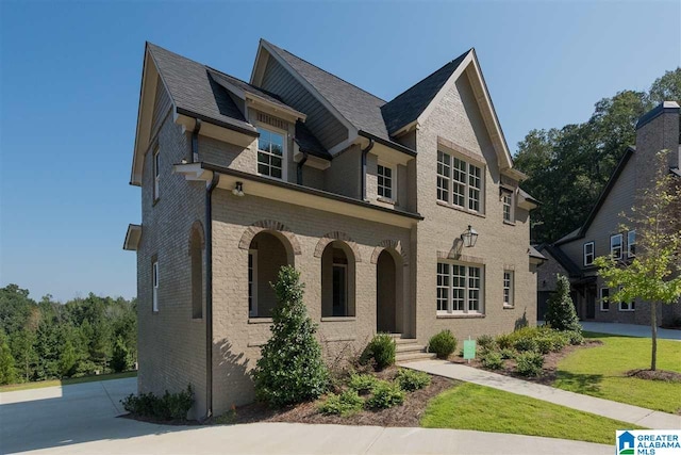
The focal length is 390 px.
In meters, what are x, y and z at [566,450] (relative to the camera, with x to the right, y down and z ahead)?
(3.39, 3.33, 5.80)

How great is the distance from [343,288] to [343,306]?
26.5 inches

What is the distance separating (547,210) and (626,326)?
22.9 meters

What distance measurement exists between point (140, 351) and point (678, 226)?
27.7 m

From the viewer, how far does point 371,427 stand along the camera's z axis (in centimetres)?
696

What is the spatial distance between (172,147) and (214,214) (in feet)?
13.3

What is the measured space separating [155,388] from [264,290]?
5.09 metres

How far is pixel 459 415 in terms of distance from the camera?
7.27m

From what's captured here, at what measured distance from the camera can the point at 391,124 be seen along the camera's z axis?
1490cm

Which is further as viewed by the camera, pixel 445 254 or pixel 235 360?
pixel 445 254

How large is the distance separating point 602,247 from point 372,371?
2716 cm

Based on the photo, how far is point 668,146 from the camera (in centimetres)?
2362

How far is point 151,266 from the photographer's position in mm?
14125

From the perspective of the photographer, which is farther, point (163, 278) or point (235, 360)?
point (163, 278)

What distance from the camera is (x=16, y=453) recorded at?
7.64m

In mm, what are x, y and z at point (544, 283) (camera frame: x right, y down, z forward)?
(17433, 4825, 33094)

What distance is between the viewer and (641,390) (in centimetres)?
879

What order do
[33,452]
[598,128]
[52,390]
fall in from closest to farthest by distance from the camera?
[33,452] → [52,390] → [598,128]

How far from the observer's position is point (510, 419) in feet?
23.1

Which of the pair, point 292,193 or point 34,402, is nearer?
point 292,193

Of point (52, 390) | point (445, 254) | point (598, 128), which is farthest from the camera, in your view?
point (598, 128)

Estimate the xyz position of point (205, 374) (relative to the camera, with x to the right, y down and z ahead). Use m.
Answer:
(-2.95, 3.22, 8.48)

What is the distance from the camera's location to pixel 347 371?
10023 mm
